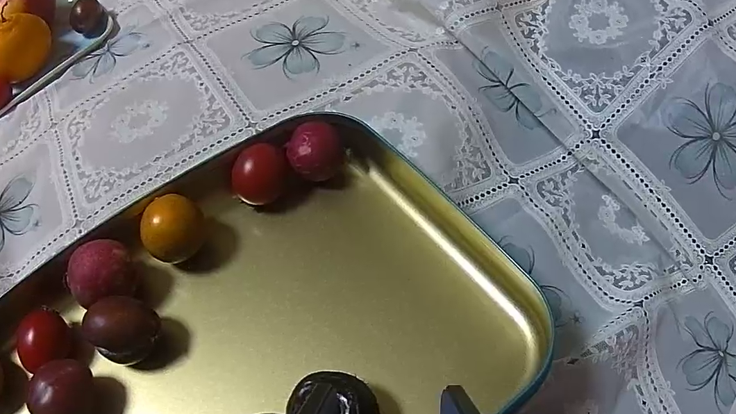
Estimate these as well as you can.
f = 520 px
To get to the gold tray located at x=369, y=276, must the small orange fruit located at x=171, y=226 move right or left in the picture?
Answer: right
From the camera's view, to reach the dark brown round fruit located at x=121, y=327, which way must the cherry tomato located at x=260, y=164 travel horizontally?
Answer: left
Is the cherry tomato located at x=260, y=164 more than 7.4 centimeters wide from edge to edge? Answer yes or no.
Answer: no
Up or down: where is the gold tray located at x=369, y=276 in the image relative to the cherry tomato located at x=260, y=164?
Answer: down
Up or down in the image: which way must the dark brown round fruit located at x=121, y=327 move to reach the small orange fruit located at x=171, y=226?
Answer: up
